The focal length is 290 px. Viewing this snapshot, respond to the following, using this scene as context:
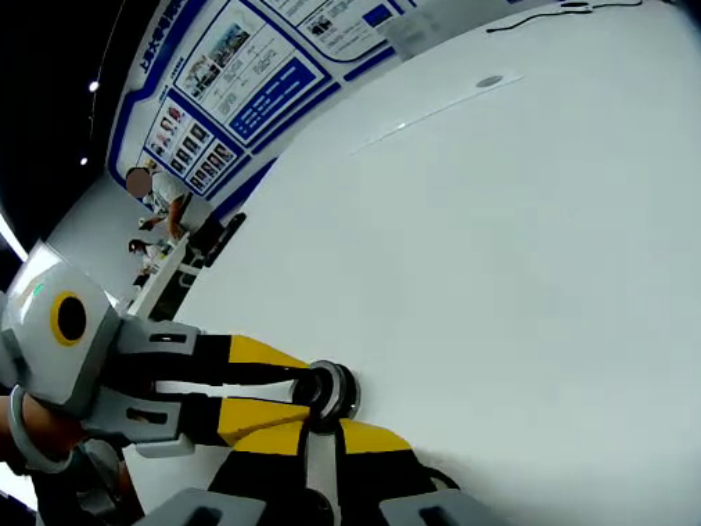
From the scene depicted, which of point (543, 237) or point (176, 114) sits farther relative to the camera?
point (176, 114)

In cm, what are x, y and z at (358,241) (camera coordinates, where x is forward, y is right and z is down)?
(26.1, 0.7, -1.9)

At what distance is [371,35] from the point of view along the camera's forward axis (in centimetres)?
156.7

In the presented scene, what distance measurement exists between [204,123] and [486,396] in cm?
304.4

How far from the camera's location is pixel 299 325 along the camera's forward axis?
23.5 centimetres

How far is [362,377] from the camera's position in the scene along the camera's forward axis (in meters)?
0.16

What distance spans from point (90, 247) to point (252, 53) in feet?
11.09

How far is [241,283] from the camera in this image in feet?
1.30

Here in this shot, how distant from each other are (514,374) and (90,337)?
0.21 metres

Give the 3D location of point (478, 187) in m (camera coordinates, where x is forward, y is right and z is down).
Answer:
(0.201, 0.097, -0.057)

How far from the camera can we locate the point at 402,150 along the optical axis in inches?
12.92

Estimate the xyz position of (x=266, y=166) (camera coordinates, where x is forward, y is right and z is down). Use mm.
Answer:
(2703, -805, -962)

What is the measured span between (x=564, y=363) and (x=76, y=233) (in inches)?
187.47

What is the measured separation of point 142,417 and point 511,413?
179mm

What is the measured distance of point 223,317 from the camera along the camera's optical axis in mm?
360

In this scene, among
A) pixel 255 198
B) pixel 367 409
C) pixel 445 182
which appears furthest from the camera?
pixel 255 198

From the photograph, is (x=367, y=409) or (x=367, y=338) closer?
(x=367, y=409)

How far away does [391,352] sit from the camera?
0.16 m

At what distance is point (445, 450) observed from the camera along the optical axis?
4.09 inches

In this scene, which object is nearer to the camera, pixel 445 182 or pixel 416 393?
pixel 416 393

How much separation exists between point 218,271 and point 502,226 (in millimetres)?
504

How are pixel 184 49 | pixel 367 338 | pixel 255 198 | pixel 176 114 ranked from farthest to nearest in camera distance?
1. pixel 176 114
2. pixel 184 49
3. pixel 255 198
4. pixel 367 338

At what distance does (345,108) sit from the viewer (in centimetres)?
78.3
